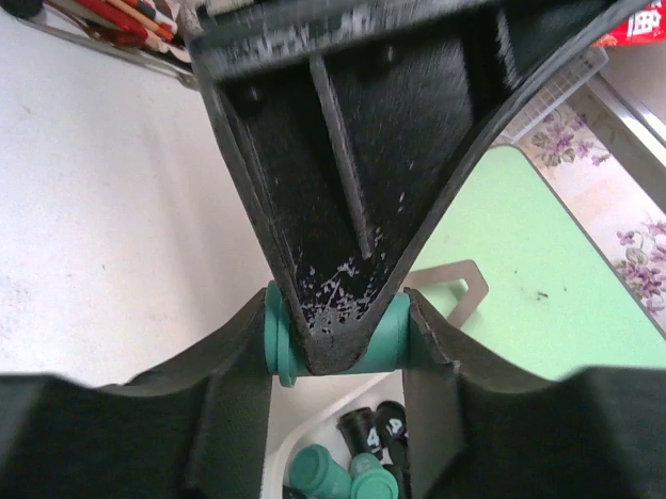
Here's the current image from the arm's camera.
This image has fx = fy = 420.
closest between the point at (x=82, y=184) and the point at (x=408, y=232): The point at (x=408, y=232)
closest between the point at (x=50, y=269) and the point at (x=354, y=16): The point at (x=354, y=16)
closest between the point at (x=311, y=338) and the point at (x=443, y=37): The point at (x=443, y=37)
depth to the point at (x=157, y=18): 51 cm
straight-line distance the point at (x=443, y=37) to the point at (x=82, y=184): 34 cm
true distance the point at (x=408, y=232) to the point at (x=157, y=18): 55 cm
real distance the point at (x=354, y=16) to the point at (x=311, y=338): 8 cm
